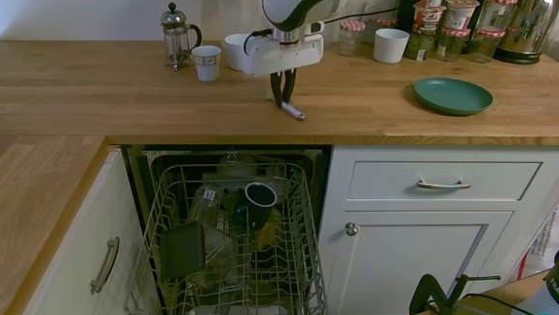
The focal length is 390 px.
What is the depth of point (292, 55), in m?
0.887
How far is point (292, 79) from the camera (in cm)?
93.3
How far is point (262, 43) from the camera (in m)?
0.836
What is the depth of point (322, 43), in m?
0.901
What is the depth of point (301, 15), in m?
0.675
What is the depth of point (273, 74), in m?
0.900
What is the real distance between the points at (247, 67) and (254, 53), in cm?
3.6
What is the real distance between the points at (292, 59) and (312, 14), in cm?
19.4
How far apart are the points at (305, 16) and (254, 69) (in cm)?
20.0
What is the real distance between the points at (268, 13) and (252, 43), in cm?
13.5
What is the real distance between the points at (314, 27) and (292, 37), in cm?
6.3
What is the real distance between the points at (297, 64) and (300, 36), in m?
0.078
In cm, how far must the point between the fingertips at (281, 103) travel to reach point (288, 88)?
4.6
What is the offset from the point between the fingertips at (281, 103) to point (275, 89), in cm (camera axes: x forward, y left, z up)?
-4.6, 2.0, 2.7
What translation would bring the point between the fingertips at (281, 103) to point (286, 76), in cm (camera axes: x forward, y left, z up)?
-3.9, -0.8, 5.9
